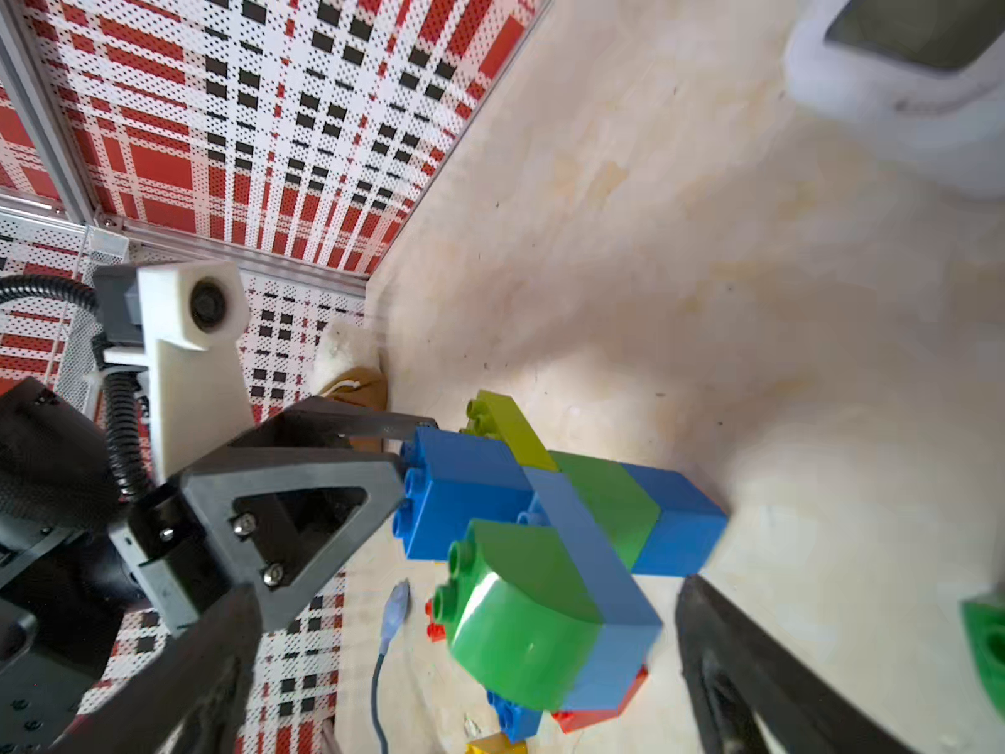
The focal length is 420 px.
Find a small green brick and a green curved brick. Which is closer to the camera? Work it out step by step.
Small green brick: pixel (624, 511), depth ≈ 16.5 cm
Green curved brick: pixel (515, 611), depth ≈ 11.0 cm
Comparison: 11.0 < 16.5
Answer: green curved brick
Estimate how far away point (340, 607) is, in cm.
74.1
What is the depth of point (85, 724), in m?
0.060
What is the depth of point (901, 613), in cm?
13.5
